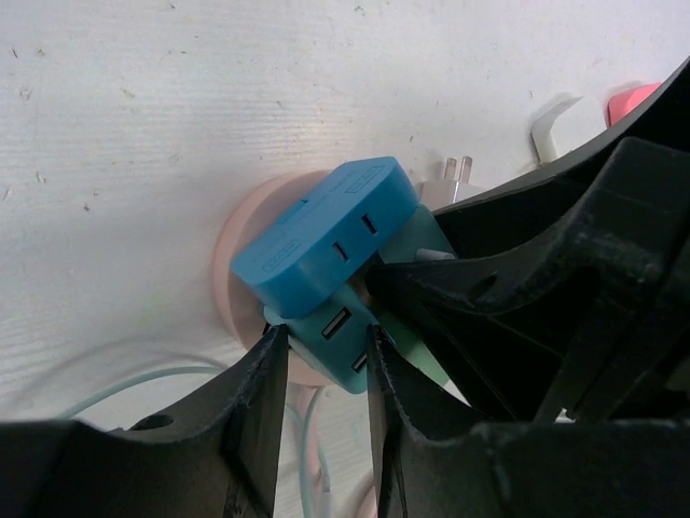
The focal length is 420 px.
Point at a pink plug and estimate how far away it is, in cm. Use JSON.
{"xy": [621, 105], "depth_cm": 30.3}
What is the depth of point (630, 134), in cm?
9.2
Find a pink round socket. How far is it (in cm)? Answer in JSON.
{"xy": [274, 196], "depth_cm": 17.8}
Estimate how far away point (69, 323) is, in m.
0.167
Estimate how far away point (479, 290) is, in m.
0.093
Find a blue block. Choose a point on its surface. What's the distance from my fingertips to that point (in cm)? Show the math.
Where the fingertips would meet: pixel (328, 332), depth ≈ 14.8 cm
Blue block: pixel (315, 247), depth ≈ 12.2 cm
Ahead = object depth − fingertip depth = 12.2 − 14.8 = -2.6 cm
Right of the fingertips ≈ -0.2 cm
Down from the fingertips ≈ -2.9 cm
Straight-line distance = √(ahead² + right² + down²) = √((-2.6)² + (-0.2)² + (-2.9)²) = 3.9 cm
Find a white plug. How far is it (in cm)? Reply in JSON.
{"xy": [439, 193], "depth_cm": 22.5}
